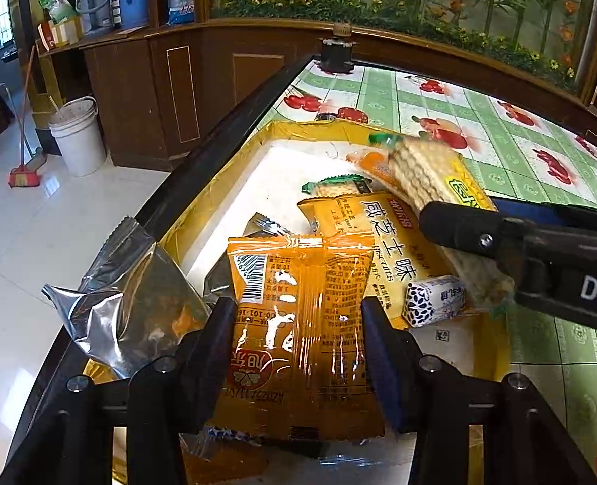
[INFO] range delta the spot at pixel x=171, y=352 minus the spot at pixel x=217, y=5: -89.2 cm
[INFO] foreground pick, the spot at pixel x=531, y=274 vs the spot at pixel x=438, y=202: The spot at pixel x=531, y=274
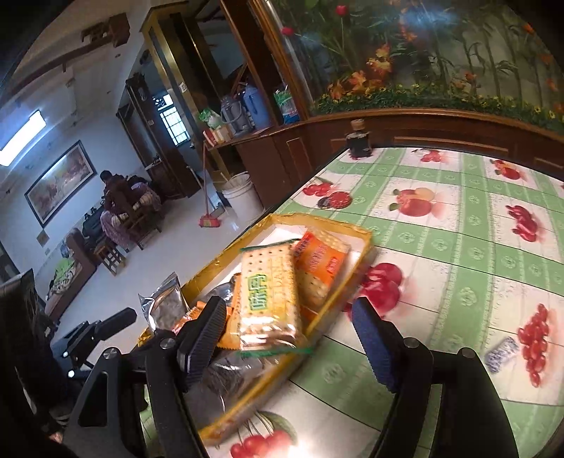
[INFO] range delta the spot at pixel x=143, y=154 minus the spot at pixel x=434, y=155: 323.4 cm
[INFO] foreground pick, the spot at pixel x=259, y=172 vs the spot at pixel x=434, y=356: The spot at pixel x=434, y=356
